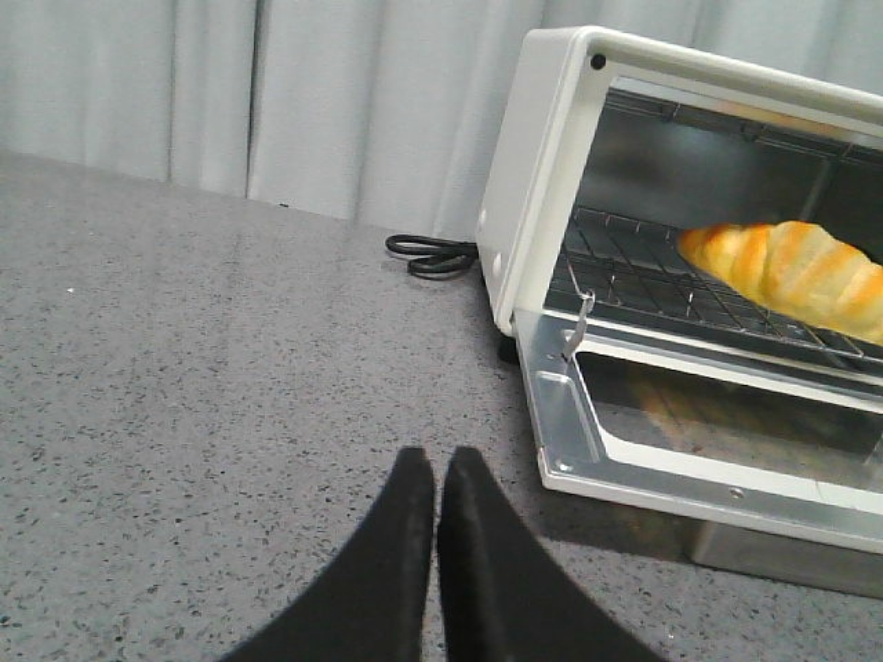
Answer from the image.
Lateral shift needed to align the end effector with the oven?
right by 16.4 centimeters
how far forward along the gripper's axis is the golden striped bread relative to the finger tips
approx. 27.1 centimeters
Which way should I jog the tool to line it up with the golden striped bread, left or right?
right
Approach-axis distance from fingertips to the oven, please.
approx. 29.4 centimeters
